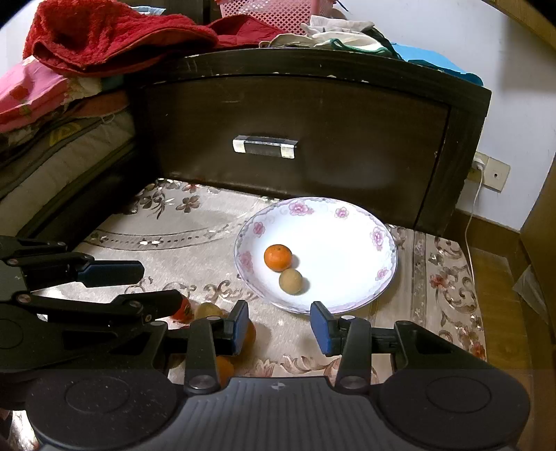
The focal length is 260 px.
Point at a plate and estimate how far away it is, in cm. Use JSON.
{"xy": [351, 295], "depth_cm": 25.2}
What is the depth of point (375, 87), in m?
0.23
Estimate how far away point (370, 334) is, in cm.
8.2
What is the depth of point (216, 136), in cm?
35.3
